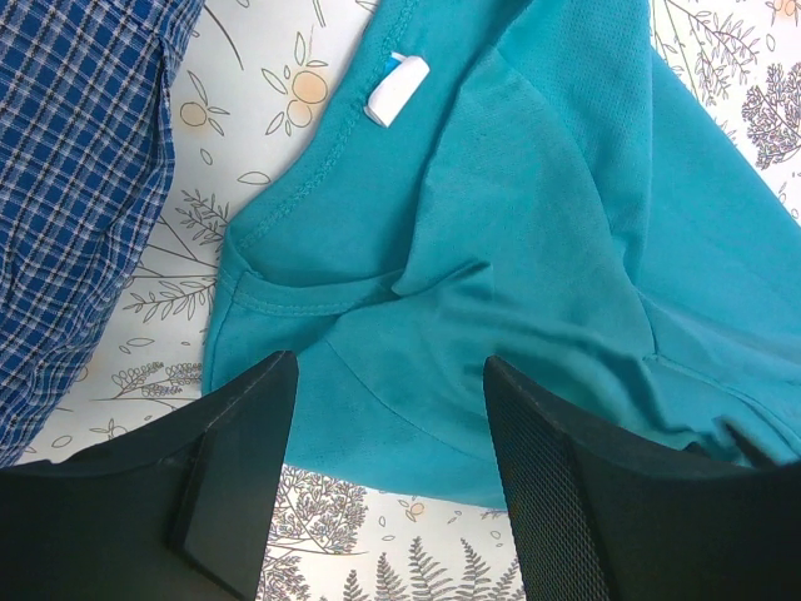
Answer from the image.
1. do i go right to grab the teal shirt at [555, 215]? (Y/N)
Y.
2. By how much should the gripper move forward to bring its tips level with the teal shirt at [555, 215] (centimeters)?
9
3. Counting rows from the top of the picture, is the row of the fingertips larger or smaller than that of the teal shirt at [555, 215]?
Larger.
